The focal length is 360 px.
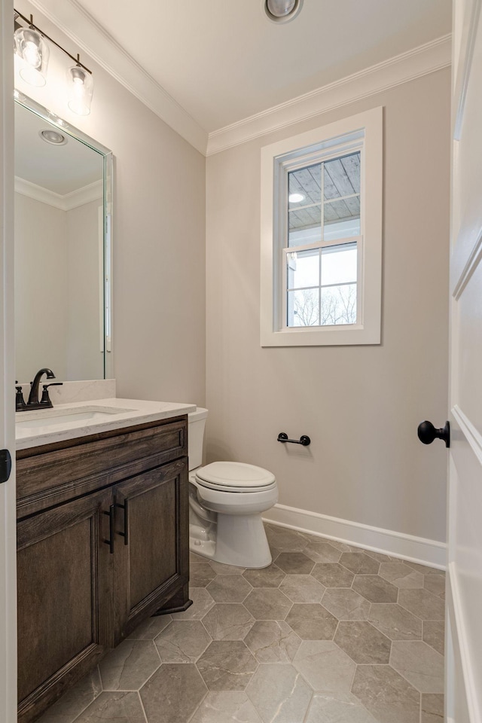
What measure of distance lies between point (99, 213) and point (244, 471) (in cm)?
155

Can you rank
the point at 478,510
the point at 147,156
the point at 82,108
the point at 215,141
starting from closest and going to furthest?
the point at 478,510, the point at 82,108, the point at 147,156, the point at 215,141

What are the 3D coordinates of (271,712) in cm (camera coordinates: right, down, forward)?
(9, 106, 109)

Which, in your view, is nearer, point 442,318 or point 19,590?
point 19,590

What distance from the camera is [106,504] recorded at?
1.16 metres

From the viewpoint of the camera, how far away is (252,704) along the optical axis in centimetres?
111

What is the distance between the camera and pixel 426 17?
1.69m

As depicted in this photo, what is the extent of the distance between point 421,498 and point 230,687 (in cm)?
129

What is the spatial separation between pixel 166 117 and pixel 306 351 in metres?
1.67

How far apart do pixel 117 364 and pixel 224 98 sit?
1741 mm

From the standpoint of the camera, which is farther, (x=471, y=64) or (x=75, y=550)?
(x=75, y=550)

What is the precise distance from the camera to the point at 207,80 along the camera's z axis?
2.05 meters

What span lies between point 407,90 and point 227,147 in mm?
1156

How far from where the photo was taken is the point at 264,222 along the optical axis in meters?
2.37

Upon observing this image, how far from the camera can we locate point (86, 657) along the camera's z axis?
1.09 meters

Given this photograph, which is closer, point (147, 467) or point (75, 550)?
point (75, 550)

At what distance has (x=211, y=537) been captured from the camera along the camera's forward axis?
80.8 inches

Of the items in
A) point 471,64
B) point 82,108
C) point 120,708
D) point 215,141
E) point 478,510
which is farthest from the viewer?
point 215,141

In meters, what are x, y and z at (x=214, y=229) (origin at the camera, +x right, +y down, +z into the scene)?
(-0.19, -0.95, 2.60)

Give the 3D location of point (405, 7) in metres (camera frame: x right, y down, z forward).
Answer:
(0.75, -1.61, 1.63)

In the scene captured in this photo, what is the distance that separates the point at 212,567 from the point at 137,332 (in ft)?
4.35

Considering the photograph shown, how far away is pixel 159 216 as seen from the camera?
2180 millimetres

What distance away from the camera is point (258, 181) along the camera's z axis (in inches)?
94.7
